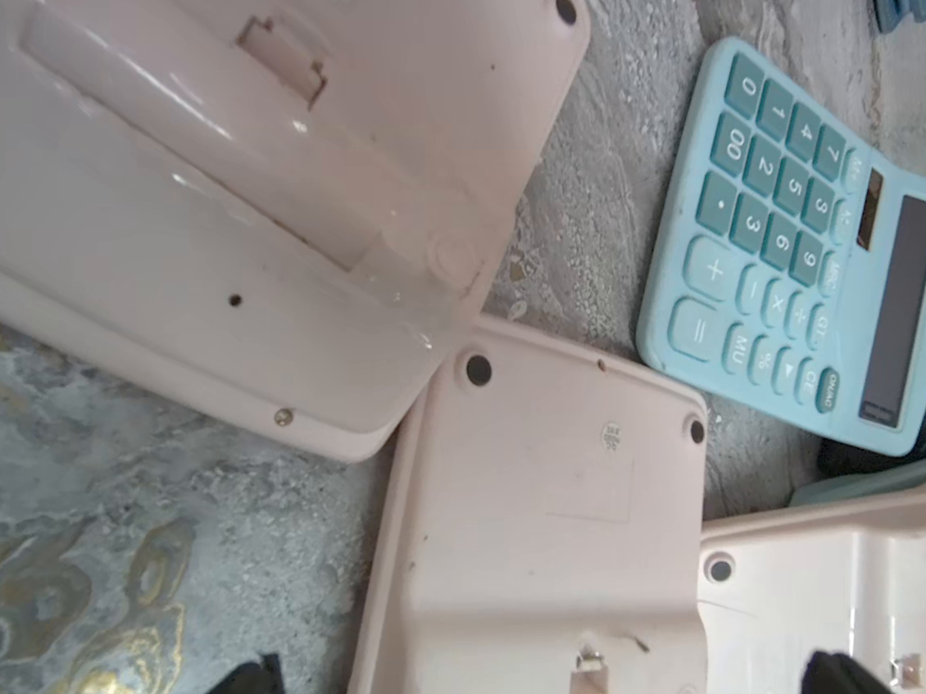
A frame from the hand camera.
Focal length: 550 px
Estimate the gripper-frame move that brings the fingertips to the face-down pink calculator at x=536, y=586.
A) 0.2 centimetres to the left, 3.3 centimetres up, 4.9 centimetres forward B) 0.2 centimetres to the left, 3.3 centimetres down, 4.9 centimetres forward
B
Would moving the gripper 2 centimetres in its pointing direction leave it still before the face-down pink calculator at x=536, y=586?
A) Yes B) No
A
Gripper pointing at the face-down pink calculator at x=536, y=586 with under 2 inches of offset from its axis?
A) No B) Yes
B
